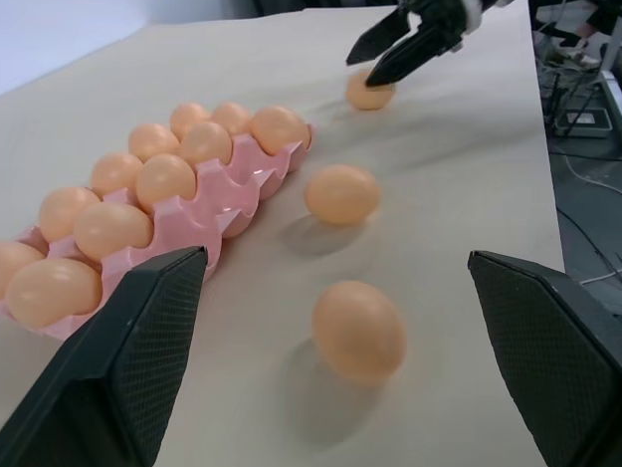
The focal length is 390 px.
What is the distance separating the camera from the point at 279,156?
0.294m

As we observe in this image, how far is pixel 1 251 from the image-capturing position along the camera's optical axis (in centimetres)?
20.3

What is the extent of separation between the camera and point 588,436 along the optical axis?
6.1cm

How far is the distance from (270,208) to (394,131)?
5.65 inches

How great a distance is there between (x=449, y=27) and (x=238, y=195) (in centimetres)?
21.4

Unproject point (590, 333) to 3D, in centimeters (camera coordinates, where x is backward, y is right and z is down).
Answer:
(-6.2, 4.5, 1.6)

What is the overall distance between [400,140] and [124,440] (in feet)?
1.055

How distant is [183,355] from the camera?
3.28 inches

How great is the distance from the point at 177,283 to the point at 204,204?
0.174 meters

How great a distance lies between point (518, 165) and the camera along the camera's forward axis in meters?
0.292

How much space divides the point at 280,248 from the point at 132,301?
0.192 metres

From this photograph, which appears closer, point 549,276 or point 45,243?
point 549,276

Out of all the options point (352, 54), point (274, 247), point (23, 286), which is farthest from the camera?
point (352, 54)

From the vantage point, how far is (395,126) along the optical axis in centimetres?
36.2

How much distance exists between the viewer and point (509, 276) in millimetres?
84

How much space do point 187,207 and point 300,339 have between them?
4.09 inches

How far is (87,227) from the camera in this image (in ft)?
0.684

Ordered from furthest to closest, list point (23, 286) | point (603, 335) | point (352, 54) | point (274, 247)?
1. point (352, 54)
2. point (274, 247)
3. point (23, 286)
4. point (603, 335)

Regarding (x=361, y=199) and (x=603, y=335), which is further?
(x=361, y=199)

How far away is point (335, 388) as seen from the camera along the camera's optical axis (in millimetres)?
176

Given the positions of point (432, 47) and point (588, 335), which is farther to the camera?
point (432, 47)

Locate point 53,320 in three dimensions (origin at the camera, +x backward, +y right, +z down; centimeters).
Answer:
(-18.2, -12.1, 4.1)

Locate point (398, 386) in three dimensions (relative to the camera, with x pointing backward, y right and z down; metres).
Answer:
(-0.172, 0.039, 0.068)
